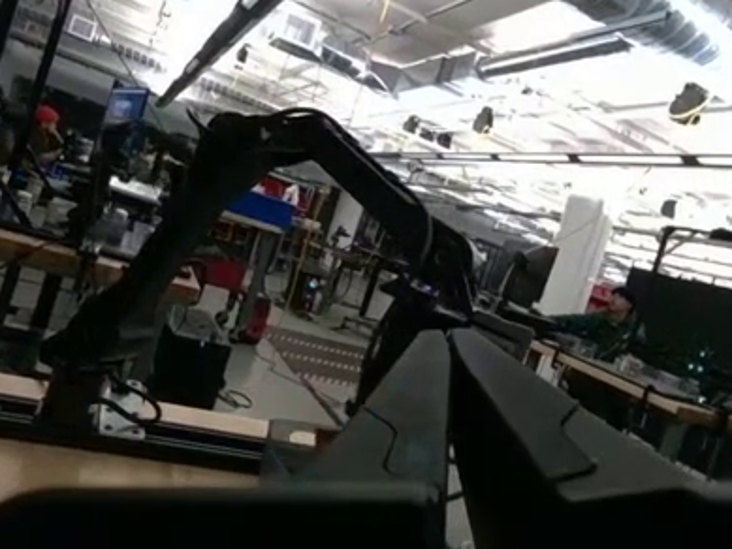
- what depth is the point at (497, 155) at
In m, please. Just the number.
= 5.6
- Can you measure the point at (512, 172) to the point at (339, 59)? In m, please. Just the number.
= 1.9
- How far is the point at (322, 42) from the point at (497, 155)? In m, please. Just the number.
= 1.9
